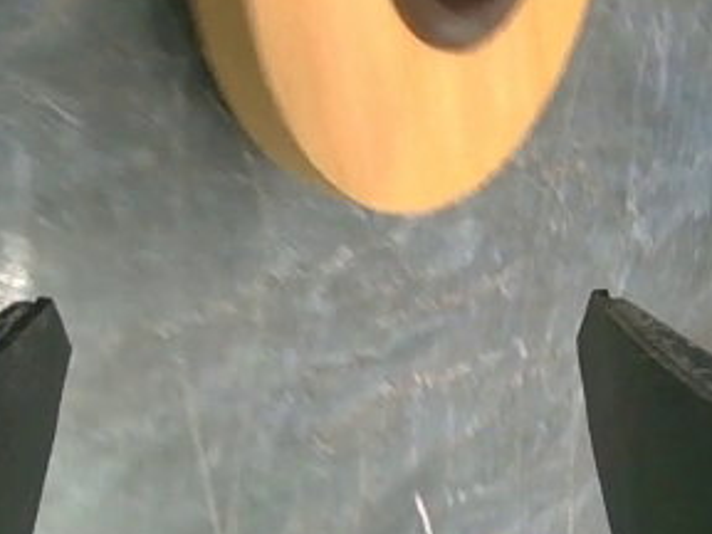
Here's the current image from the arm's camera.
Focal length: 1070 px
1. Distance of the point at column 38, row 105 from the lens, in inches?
6.0
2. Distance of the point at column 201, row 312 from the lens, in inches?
7.7
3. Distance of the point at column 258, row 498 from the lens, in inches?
8.8
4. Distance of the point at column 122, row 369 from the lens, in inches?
7.2
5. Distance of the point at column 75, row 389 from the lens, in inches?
6.8
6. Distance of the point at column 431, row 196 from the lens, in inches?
7.8
